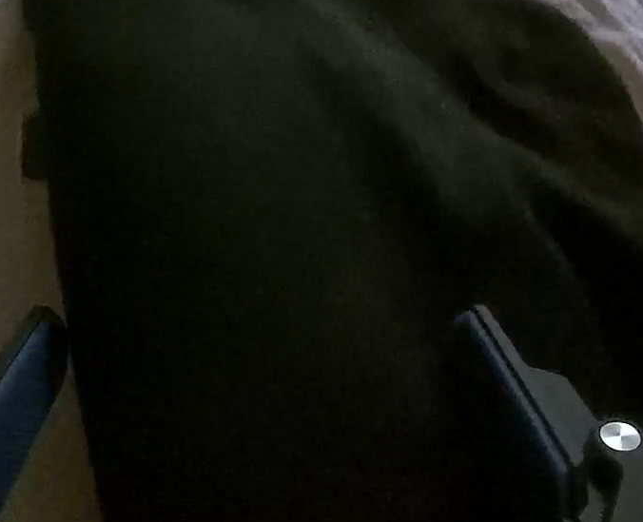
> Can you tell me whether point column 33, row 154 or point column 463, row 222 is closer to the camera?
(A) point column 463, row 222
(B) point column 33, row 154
(A)
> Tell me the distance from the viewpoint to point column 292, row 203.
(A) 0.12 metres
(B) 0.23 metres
(A)
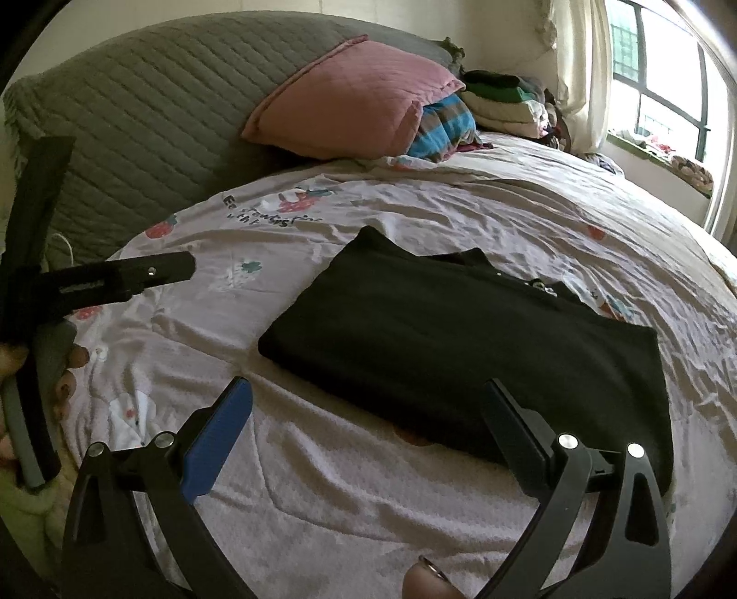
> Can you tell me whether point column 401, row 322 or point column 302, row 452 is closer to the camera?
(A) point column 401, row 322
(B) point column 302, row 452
(B)
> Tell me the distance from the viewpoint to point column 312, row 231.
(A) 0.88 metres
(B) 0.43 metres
(B)
